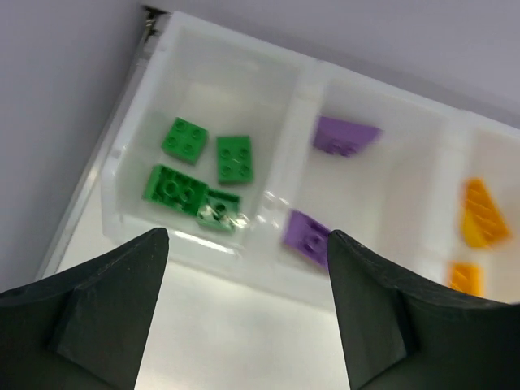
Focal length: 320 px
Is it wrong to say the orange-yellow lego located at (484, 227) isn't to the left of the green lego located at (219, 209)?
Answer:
No
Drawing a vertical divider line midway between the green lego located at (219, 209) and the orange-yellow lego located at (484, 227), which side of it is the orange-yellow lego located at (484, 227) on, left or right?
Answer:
Right
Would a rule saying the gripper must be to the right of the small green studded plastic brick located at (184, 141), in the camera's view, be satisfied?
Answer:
Yes
